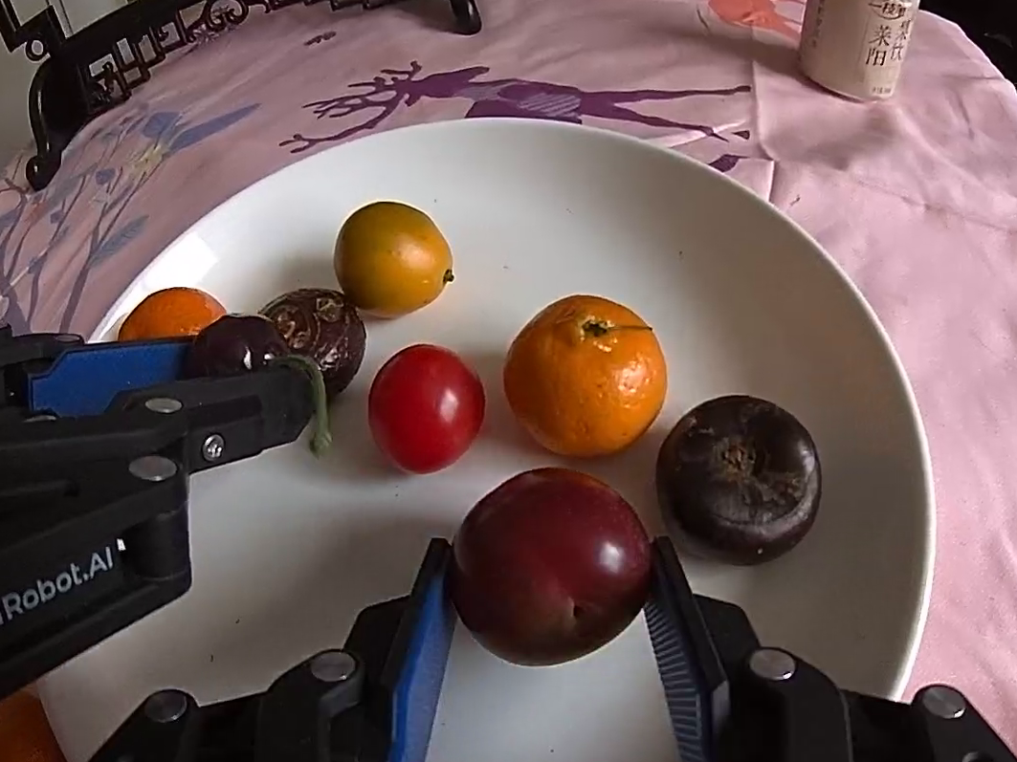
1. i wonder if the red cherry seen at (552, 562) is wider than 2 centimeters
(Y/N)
Y
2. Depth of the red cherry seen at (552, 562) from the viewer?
It's roughly 10.3 centimeters from the lens.
